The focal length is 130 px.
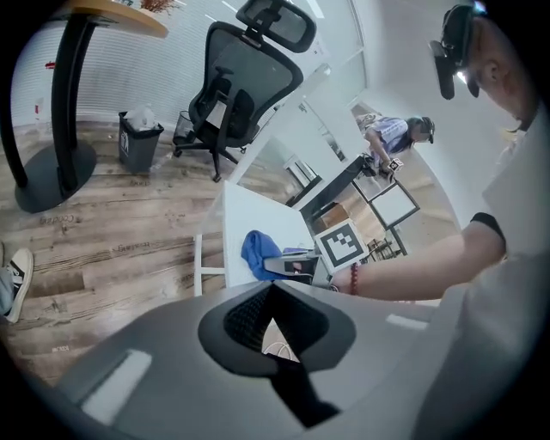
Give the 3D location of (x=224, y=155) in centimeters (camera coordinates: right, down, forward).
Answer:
(-43.2, -58.7, 111.6)

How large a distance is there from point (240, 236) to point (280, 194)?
1465mm

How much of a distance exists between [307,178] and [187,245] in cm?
263.0

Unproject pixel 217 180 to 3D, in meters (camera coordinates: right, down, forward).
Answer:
(-0.431, -0.299, 0.997)

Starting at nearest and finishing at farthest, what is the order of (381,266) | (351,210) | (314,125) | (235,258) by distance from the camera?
(381,266), (235,258), (314,125), (351,210)

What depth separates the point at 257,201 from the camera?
17.23 inches

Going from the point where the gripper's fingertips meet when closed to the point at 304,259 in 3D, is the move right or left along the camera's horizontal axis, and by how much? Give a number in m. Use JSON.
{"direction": "right", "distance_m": 0.050}

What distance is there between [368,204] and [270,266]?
1.622 m

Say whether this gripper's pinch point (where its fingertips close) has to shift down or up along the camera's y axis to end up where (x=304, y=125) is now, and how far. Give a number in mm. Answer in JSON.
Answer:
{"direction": "up", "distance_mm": 314}

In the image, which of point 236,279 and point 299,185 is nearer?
point 236,279

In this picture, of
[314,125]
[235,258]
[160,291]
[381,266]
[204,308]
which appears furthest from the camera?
[160,291]

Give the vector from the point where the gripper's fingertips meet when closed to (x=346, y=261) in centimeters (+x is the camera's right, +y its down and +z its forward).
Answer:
(10.6, 1.3, 6.3)

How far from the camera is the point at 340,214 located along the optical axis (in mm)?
1909

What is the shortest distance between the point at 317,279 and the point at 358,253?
0.247 ft

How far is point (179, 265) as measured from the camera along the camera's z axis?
1.666 ft

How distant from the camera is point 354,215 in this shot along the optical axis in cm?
120.6

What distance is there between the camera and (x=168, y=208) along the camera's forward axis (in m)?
0.617

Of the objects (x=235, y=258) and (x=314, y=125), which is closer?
(x=235, y=258)

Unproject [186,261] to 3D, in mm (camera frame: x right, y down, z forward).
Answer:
(-401, 213, 542)

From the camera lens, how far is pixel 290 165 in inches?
106.19

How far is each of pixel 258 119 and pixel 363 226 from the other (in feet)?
4.361

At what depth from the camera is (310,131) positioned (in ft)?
1.094

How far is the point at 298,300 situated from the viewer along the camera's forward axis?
0.075 m

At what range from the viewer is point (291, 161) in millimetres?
2600

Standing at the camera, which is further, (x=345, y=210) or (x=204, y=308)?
(x=345, y=210)

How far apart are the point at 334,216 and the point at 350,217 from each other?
76.9 cm

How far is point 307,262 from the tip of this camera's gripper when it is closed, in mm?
117
